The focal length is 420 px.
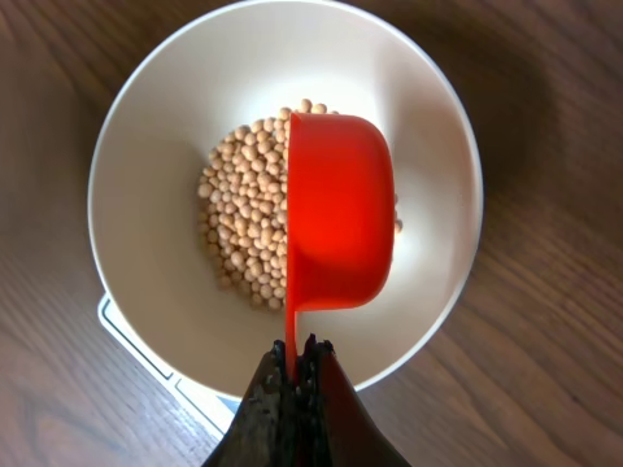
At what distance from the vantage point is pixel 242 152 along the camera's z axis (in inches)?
9.06

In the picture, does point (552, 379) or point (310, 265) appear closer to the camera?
point (310, 265)

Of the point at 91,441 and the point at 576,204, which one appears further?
the point at 91,441

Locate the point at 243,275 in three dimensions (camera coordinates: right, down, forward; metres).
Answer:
(-0.039, 0.024, 0.236)

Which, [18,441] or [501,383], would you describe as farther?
[18,441]

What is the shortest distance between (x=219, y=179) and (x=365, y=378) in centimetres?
13.3

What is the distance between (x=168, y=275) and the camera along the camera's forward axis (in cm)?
21.4

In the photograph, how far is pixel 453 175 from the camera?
0.170 metres

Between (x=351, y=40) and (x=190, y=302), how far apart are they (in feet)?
0.480

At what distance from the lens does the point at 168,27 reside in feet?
0.948

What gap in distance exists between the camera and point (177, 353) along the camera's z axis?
0.187 metres

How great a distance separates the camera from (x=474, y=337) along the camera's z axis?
252mm

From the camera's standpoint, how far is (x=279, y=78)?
0.212 meters

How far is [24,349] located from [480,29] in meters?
0.394

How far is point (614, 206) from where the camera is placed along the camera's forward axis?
0.780 ft

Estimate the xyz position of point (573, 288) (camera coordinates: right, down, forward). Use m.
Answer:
(0.145, 0.031, 0.242)

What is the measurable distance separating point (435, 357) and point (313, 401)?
207 mm
